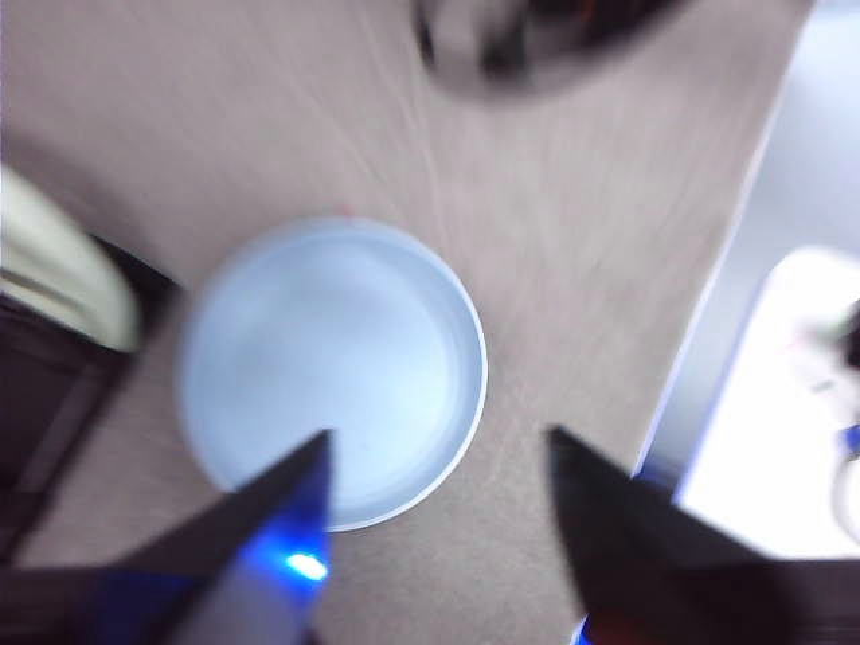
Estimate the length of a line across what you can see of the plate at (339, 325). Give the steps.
True size ≈ 20.3 cm
Edge pixels: (193, 315), (477, 422)
Apparent size = √((477 − 193)² + (422 − 315)²) = 303 px
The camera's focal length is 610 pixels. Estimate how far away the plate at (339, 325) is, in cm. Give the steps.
Distance = focal length × true size ÷ apparent size = 610 × 20.3 ÷ 303 = 40.9 cm
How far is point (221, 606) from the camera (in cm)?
7.8
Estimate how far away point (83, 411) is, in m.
0.414
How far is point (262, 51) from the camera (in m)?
0.473
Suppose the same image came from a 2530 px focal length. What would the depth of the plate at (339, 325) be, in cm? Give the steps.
Distance = focal length × true size ÷ apparent size = 2530 × 20.3 ÷ 303 = 169.5 cm
